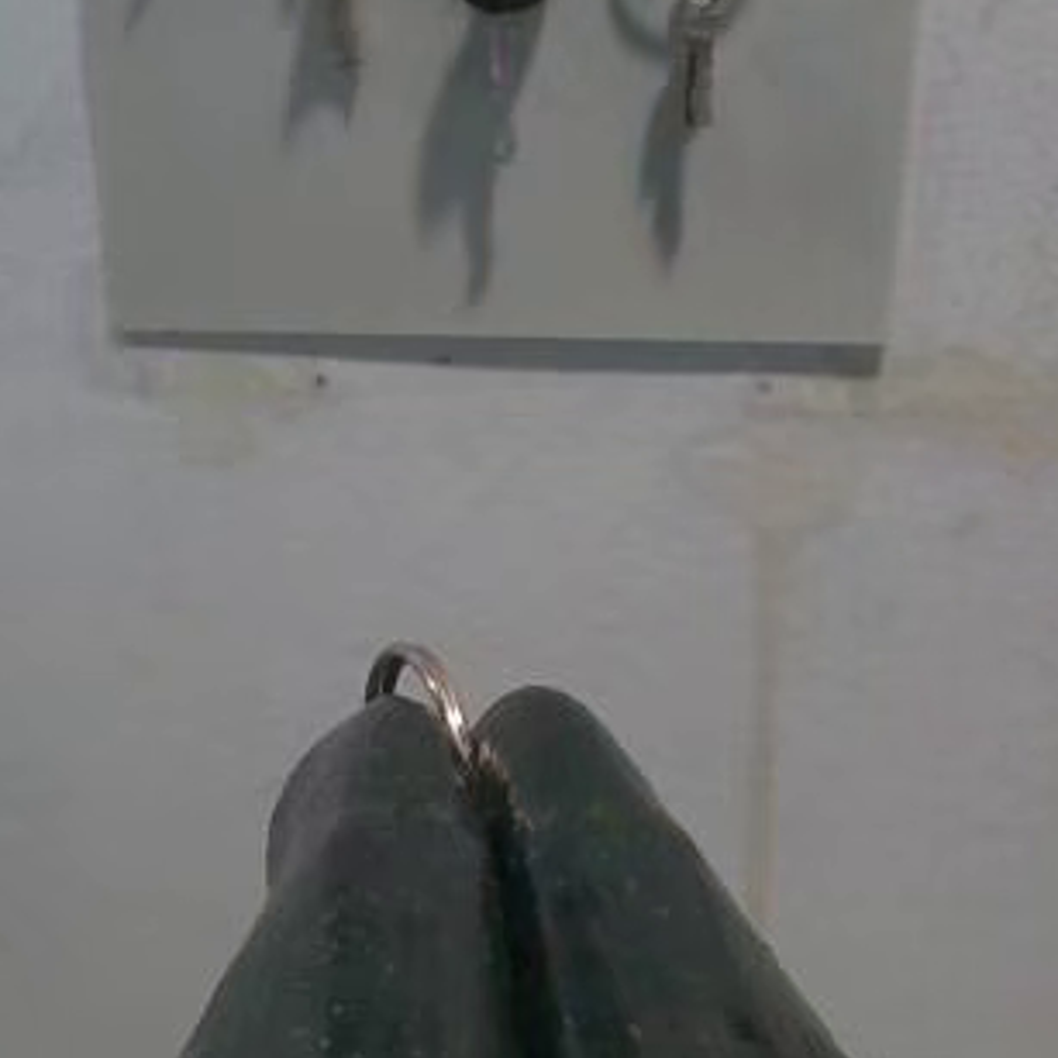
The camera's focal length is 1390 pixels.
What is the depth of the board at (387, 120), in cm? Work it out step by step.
True span ≈ 30.0 cm
Edges: (87, 120), (908, 120)
Apparent span = 908 - 87 = 821 px
Depth = focal length · true span / apparent span = 1390 · 30.0 / 821 = 50.8 cm
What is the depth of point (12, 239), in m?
0.584
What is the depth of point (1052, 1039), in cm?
51.8
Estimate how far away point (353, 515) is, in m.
0.563
